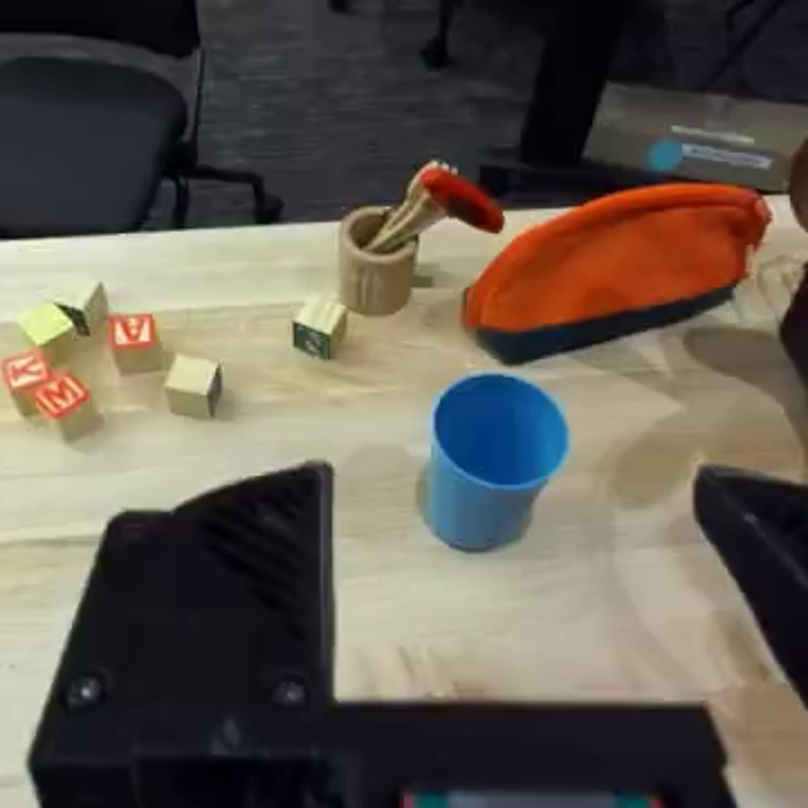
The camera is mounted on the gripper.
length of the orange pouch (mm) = 233
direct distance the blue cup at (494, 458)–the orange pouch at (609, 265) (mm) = 175
